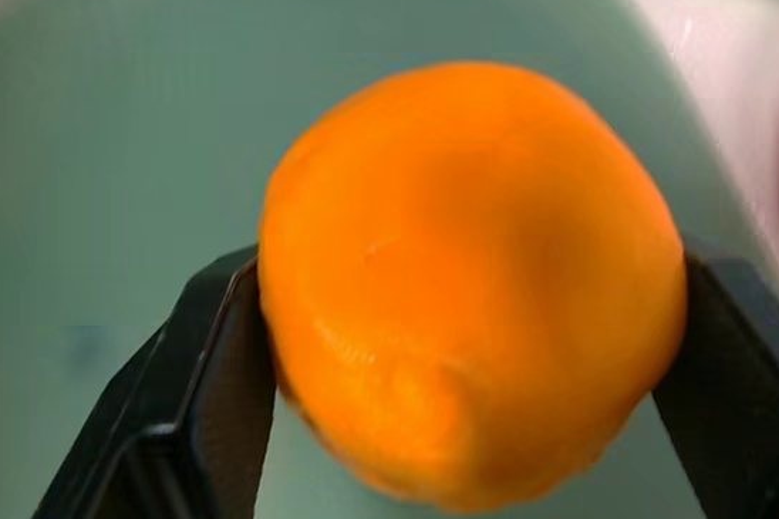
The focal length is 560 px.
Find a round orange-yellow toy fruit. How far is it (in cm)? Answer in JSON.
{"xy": [471, 283], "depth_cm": 6.6}
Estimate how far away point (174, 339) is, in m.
0.07
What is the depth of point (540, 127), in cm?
7.4
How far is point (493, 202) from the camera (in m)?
0.07
